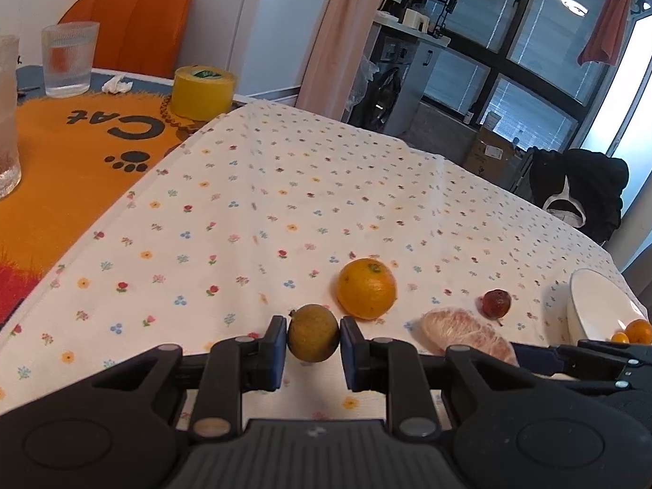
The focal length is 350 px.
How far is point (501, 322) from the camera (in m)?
0.266
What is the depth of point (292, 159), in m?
0.369
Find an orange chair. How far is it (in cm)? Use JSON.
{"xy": [134, 24], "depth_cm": 75.8}
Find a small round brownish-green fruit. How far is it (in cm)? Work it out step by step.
Position in the image: (313, 327)
Edges: (313, 304), (313, 362)
Apparent size = 362 - 304 = 58 px
Actual size ≈ 2.5 cm
Distance = focal length · actual size / apparent size = 350 · 2.5 / 58 = 15.1 cm
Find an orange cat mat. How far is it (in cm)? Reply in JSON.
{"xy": [59, 152], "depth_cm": 27.0}
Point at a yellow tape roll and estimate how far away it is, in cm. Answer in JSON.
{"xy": [203, 91], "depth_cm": 37.0}
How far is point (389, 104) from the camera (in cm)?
196.0
